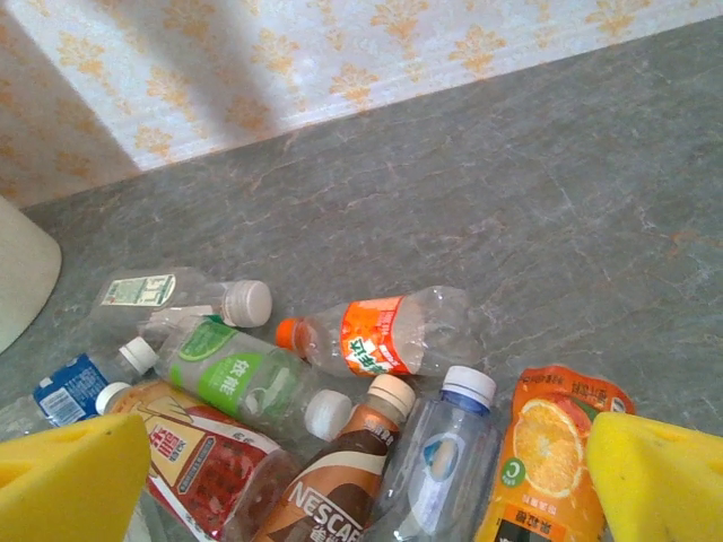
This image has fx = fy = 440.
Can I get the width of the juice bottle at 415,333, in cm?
5.1cm
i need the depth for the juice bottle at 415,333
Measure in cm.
28.6cm
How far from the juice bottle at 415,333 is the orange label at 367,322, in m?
0.036m
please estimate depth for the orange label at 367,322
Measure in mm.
304mm
